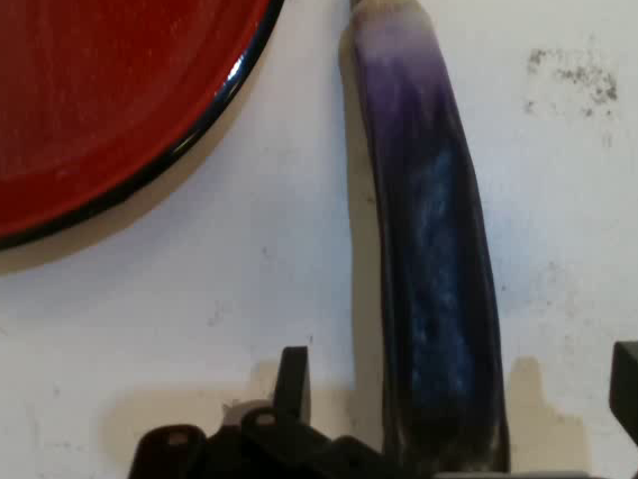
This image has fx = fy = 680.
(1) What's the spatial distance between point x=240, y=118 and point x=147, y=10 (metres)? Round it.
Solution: 0.05
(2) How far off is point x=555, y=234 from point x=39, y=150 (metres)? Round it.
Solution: 0.19
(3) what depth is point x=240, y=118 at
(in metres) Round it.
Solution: 0.25
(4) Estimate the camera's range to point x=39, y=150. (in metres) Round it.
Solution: 0.24
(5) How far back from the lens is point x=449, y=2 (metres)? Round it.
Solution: 0.26
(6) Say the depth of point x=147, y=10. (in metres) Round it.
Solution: 0.25
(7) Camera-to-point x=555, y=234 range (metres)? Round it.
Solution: 0.25
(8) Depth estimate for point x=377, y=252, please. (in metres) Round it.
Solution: 0.25
